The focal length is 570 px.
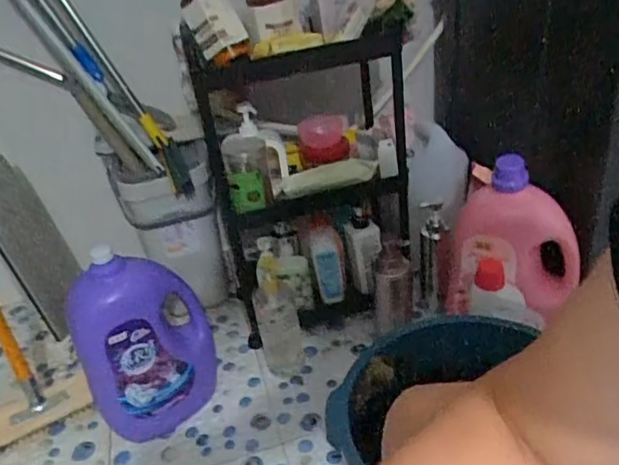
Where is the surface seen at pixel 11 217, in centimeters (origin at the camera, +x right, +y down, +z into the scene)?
(-58.4, -2.9, 112.5)

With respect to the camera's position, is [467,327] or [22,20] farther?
[22,20]

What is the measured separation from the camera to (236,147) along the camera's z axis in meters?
1.06

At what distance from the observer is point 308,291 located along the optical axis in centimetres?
113.4

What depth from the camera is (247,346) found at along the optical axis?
116.3 cm

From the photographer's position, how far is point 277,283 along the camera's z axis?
106.9 cm

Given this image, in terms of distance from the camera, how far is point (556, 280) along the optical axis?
976 mm

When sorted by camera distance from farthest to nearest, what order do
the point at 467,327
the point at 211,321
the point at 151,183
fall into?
1. the point at 211,321
2. the point at 151,183
3. the point at 467,327

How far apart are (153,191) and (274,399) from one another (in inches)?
18.43

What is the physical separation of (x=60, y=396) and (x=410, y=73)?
97.0 centimetres

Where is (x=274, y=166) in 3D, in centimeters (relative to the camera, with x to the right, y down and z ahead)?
(-7.4, -14.0, 122.1)

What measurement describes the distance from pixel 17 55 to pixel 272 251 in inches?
25.93

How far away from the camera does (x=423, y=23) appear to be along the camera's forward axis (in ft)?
4.20

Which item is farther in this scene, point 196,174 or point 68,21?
point 196,174

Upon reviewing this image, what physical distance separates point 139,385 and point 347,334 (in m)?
0.43

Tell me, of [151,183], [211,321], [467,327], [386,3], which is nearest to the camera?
[467,327]

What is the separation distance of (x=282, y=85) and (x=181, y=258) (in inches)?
16.76

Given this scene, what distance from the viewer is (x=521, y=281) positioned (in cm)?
97.5

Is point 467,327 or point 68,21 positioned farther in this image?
point 68,21

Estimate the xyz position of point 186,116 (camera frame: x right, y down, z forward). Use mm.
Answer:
(-282, -266, 1313)

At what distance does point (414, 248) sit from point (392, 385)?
40.4cm

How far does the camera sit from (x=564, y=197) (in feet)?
3.23

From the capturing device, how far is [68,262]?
1236 mm
